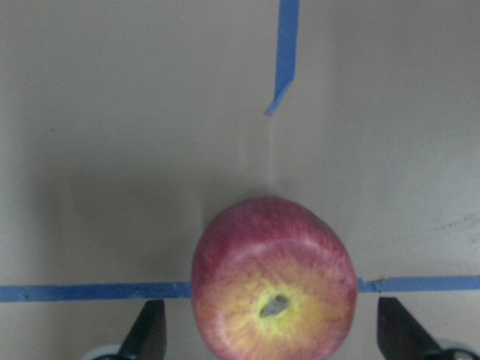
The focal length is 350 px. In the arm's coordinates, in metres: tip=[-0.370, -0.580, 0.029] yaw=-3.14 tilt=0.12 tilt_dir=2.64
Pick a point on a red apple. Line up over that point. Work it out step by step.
Red apple: pixel (274, 279)
Spot straight below the gripper: (269, 306)
Offset right in the picture ~ -0.002 m
Offset up in the picture ~ 0.025 m
Picture right, in the arm's axes = (cos(yaw), sin(yaw)) = (cos(-3.14), sin(-3.14)) = (-1.000, -0.002)
Picture up, in the arm's axes = (-sin(yaw), cos(yaw)) = (0.002, -1.000)
Move = offset right * picture right + offset up * picture up = -0.002 * (-1.000, -0.002) + 0.025 * (0.002, -1.000) = (0.002, -0.025) m
New position = tip + move = (-0.370, -0.580) + (0.002, -0.025) = (-0.368, -0.605) m
Length of the move = sqrt(0.002**2 + (-0.025)**2) = 0.025 m
Lined up to begin with (within 0.02 m)? 0.025 >= 0.02, so no
